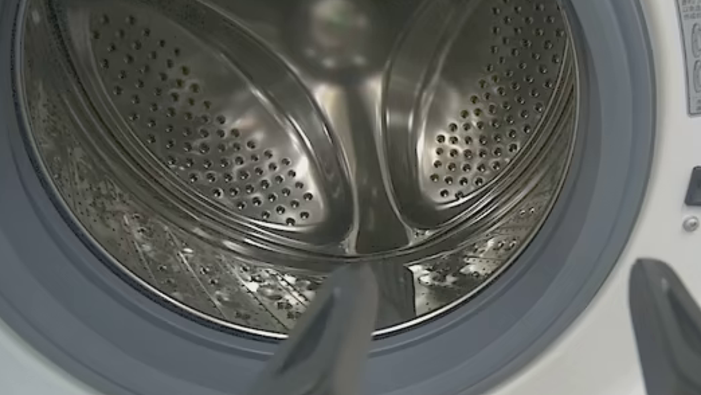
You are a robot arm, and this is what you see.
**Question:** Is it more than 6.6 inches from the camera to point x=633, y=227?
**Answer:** yes

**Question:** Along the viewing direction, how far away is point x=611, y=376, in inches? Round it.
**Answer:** about 14 inches

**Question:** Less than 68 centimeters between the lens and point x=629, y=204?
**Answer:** yes

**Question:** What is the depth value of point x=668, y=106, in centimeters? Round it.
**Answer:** about 29 centimeters

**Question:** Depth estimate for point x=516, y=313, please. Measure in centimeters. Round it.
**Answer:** about 37 centimeters

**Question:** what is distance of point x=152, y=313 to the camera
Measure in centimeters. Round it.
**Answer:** about 39 centimeters

